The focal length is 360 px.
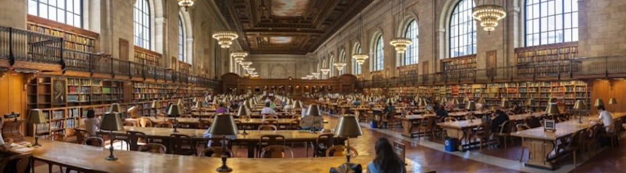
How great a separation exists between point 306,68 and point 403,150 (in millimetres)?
59691

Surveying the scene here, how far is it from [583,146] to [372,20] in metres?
27.3

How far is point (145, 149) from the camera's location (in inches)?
198

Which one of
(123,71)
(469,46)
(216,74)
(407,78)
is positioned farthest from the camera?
(216,74)

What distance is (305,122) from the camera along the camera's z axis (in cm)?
703

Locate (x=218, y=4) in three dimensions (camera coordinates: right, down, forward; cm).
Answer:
(-762, -661, 2873)

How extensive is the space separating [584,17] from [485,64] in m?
5.30

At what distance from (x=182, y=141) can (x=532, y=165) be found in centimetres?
654

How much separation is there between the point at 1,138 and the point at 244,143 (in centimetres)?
342

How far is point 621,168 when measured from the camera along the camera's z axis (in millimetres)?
6378

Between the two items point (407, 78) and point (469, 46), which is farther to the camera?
point (407, 78)

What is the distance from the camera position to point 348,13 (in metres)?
29.0

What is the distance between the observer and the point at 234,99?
69.1 ft

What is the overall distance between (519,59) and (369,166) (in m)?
18.3

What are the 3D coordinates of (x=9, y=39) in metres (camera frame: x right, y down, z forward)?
(-6.92, -1.07, 8.17)

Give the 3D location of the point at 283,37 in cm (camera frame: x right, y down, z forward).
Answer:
(-347, -576, 4249)

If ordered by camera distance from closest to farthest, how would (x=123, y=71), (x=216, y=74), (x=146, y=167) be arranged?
1. (x=146, y=167)
2. (x=123, y=71)
3. (x=216, y=74)

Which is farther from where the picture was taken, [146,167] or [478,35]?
[478,35]

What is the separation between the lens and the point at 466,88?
20.6 metres

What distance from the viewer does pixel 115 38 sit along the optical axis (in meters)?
13.7

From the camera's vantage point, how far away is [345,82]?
120 ft

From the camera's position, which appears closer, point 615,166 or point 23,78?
point 615,166

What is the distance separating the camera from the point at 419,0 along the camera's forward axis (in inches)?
1009
